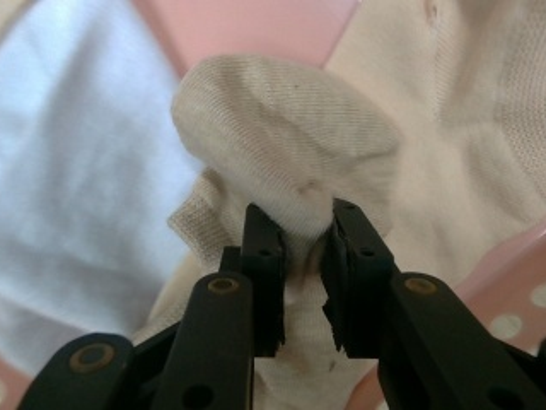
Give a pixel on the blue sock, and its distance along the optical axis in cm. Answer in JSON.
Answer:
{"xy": [67, 144], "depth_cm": 10.0}

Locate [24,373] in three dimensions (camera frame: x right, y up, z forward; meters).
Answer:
(-0.077, -0.052, 0.113)

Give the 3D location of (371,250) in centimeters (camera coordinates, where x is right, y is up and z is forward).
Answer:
(2.0, -0.9, 7.6)

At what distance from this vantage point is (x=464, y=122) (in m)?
0.092

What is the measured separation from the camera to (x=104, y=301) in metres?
0.108

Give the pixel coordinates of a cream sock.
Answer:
[290,120]

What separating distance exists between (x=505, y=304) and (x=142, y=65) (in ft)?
0.430

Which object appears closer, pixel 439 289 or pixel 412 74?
pixel 439 289

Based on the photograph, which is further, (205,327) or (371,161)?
(371,161)

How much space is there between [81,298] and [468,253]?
108mm

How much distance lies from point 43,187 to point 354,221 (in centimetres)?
8.1

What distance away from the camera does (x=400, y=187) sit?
98 millimetres

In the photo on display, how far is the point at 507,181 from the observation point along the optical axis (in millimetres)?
92

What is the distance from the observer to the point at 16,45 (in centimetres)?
10.2

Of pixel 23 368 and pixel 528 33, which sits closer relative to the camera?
pixel 528 33

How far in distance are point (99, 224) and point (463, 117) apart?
0.337ft

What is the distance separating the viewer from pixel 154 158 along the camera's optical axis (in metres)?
0.111

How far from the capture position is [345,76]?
0.095 m

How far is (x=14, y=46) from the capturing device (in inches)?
4.02
